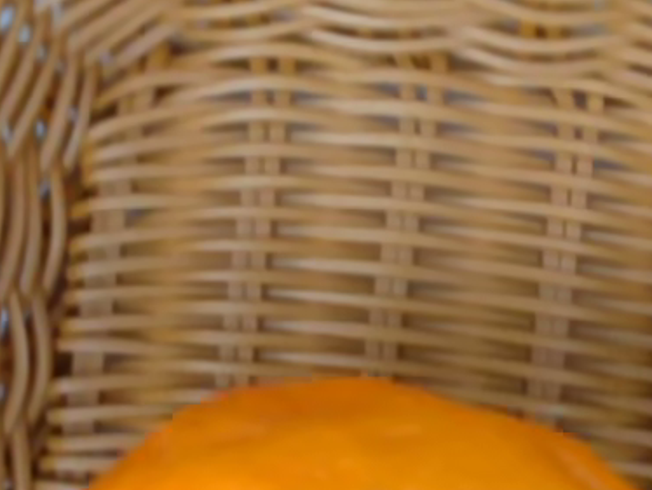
Let me know the depth of the point at (624, 248). Answer in inches. Answer: I'd say 6.8 inches.
Check: the point at (475, 170) nearer than 9.5 inches to camera? Yes or no? Answer: yes
Quick one: depth of the point at (267, 21)? Answer in inches. Answer: It's roughly 6.8 inches from the lens.
Compute the depth of the point at (51, 328) in camera coordinates. Answer in inches. Answer: Close to 6.7 inches.
What's the camera's distance to the point at (93, 182)? Answer in inches. Answer: I'd estimate 6.9 inches.
Could you estimate how far the point at (358, 339) is from the camera? Answer in inches. Answer: It's 6.7 inches away.
